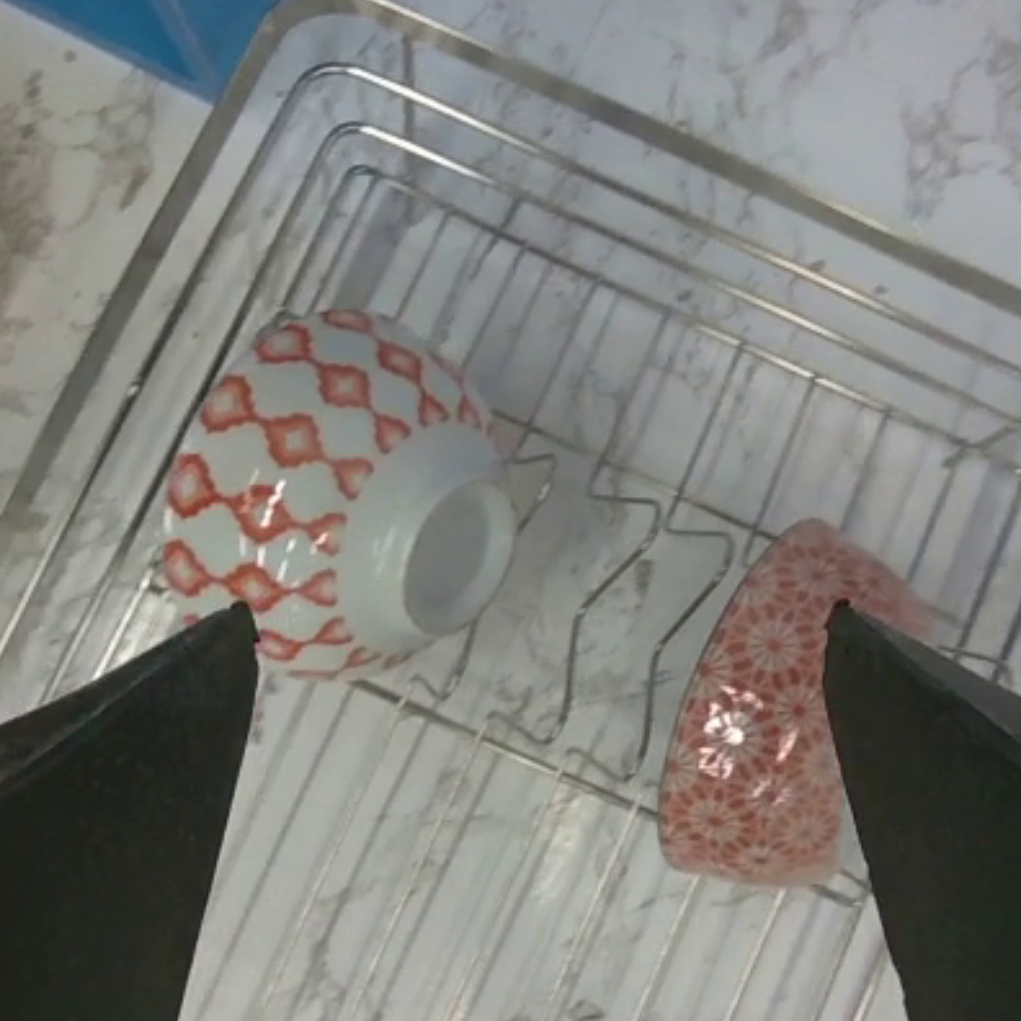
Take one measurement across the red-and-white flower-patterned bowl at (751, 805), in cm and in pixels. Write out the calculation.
Real size: about 10.0 cm
Edges: (724, 877), (851, 544)
Size in the image = sqrt((851 - 724)^2 + (877 - 544)^2) = 356 px
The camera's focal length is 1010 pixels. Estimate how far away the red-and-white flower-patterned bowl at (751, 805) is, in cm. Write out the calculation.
Distance = focal length * real size / size in the image = 1010 * 10.0 / 356 = 28.4 cm
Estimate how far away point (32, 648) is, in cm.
37.4
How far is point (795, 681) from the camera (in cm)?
26.2
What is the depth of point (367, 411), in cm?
26.7
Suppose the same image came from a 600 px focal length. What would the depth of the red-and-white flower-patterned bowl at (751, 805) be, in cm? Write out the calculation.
Distance = focal length * real size / size in the image = 600 * 10.0 / 356 = 16.9 cm
